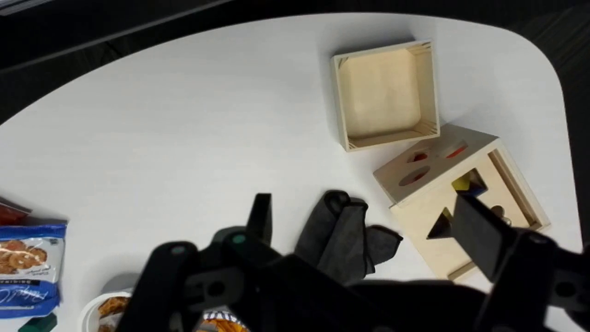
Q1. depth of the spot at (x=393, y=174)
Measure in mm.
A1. 492

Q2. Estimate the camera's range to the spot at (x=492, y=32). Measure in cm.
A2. 50.7

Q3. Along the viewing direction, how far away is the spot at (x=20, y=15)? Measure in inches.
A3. 15.9

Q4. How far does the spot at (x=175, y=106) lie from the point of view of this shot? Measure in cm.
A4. 52.7

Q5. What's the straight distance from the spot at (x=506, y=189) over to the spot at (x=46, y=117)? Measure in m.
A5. 0.675

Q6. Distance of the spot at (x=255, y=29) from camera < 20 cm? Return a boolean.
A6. false

